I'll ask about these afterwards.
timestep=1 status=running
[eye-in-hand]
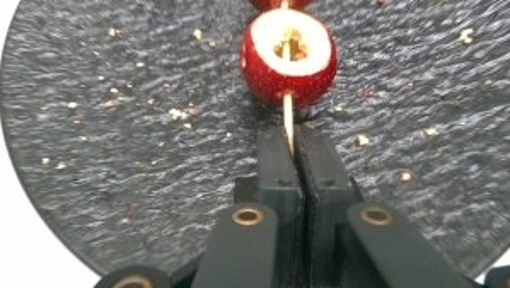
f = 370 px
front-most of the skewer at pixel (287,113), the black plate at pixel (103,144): the skewer
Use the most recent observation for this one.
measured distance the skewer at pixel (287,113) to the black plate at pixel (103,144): 0.07 meters
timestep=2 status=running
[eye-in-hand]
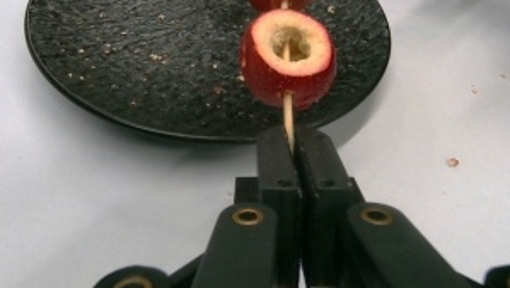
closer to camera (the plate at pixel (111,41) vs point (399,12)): the plate at pixel (111,41)
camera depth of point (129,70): 0.19 meters
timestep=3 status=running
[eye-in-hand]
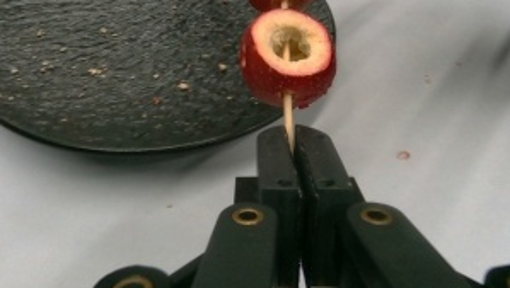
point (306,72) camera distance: 0.09 meters
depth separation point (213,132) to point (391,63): 0.07 meters
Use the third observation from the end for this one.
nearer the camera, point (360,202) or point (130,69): point (360,202)
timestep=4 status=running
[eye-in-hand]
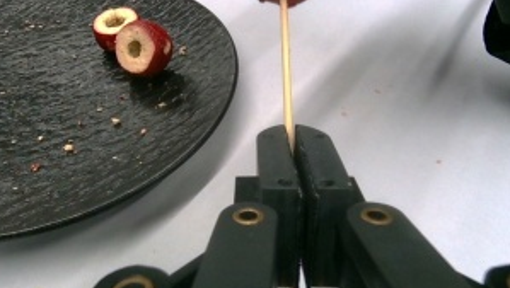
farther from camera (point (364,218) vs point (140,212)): point (140,212)
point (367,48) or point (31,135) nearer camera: point (31,135)
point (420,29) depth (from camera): 0.28 meters
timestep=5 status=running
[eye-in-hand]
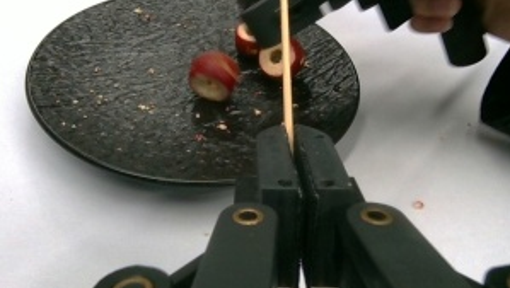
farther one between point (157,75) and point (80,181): point (157,75)
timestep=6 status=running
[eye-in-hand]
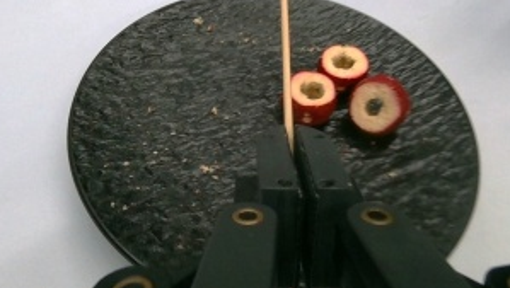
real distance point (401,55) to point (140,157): 0.17 meters
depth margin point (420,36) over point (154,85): 0.08 meters
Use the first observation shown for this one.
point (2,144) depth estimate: 0.15 meters
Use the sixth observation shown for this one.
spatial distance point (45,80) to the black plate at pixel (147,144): 0.09 meters
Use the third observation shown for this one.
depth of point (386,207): 0.07 meters
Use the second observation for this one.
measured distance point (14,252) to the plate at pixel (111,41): 0.12 meters
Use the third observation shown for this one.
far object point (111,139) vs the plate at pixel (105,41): the plate at pixel (105,41)
